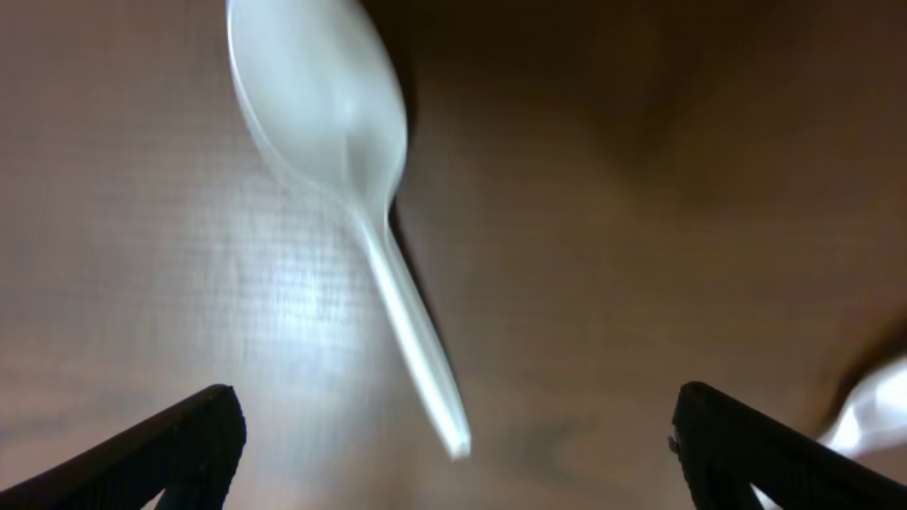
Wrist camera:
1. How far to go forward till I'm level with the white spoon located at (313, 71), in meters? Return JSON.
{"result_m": 0.055}
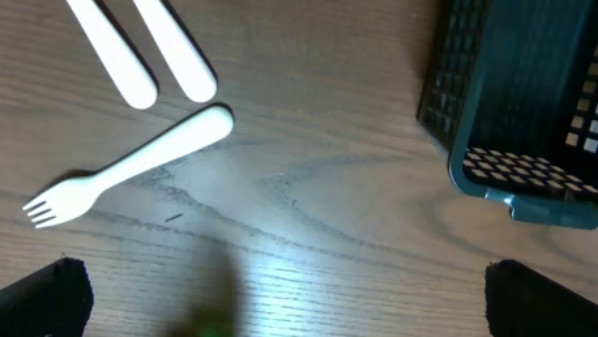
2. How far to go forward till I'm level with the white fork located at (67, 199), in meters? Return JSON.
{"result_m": 0.171}
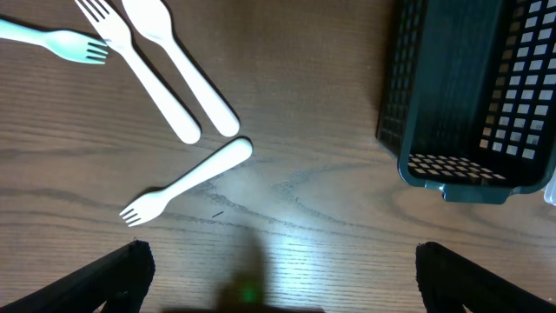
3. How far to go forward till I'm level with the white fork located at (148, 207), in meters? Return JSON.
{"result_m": 0.172}
